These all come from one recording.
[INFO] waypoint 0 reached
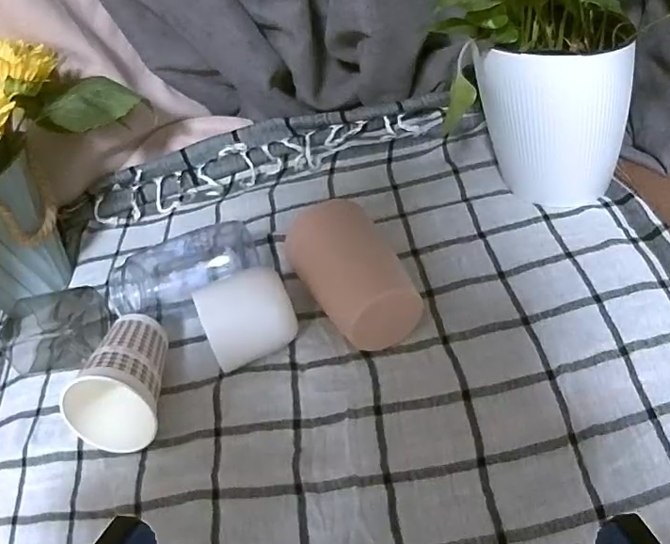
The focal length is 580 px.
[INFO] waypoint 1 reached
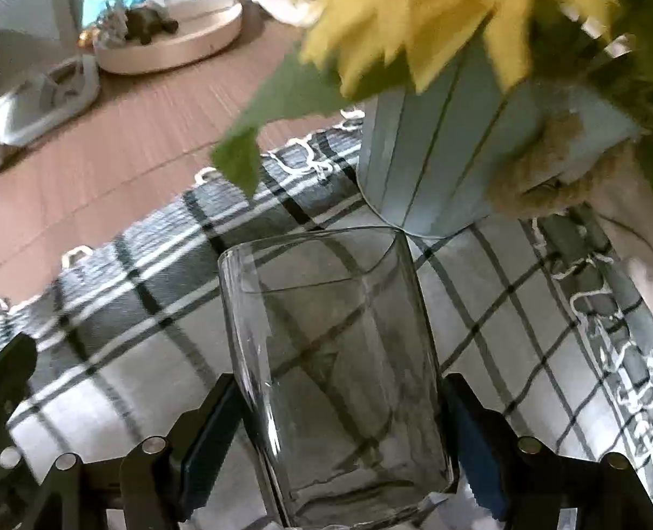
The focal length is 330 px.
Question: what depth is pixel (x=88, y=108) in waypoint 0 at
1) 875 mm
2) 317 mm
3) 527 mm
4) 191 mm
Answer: 3) 527 mm

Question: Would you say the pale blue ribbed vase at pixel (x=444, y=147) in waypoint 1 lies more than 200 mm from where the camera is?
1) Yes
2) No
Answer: 2) No

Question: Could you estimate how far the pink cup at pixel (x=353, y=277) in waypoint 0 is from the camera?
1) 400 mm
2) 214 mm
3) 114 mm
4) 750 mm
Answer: 1) 400 mm

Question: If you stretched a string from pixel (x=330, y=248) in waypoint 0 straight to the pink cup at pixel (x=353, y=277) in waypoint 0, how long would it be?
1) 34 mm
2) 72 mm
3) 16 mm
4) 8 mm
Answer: 1) 34 mm

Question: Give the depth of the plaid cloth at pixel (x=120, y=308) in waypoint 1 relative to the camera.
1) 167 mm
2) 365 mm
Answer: 1) 167 mm

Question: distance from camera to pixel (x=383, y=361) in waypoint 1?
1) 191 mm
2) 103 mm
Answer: 2) 103 mm

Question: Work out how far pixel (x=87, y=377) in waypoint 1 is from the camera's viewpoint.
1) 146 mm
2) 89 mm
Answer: 1) 146 mm

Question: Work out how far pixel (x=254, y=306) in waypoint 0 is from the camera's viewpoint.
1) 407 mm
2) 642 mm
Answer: 1) 407 mm

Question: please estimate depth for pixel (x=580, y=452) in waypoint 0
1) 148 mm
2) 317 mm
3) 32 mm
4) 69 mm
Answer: 2) 317 mm

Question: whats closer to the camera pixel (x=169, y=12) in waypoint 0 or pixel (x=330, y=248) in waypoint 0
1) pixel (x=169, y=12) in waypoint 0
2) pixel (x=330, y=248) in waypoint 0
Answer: 2) pixel (x=330, y=248) in waypoint 0

